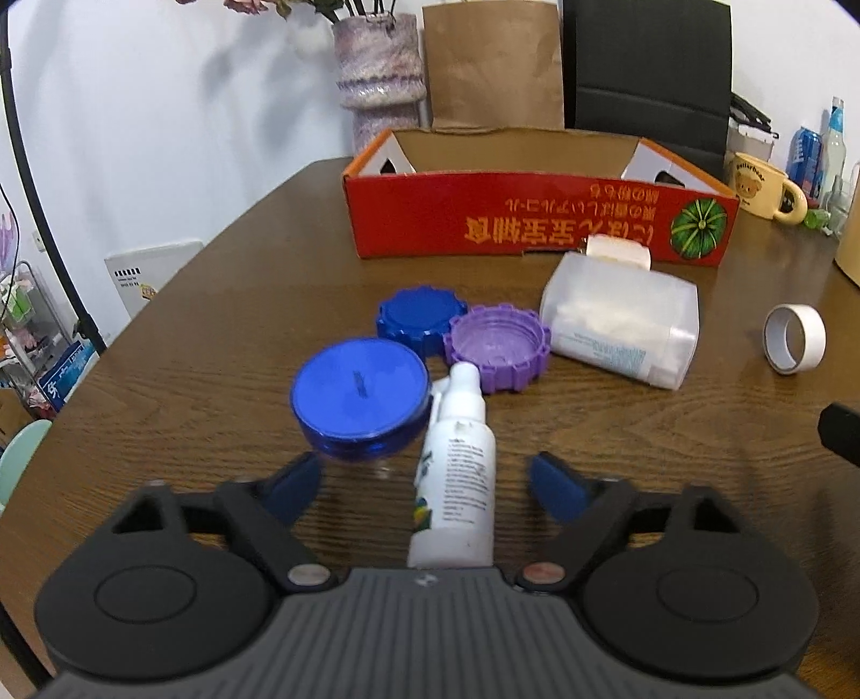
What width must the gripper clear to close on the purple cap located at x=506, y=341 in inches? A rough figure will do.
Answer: Approximately 2 in.
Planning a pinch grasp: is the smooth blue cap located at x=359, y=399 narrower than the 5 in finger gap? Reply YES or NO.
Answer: YES.
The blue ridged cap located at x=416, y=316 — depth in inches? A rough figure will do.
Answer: Approximately 9 in.
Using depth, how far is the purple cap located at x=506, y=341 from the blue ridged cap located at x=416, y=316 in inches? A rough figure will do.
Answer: Approximately 2 in.
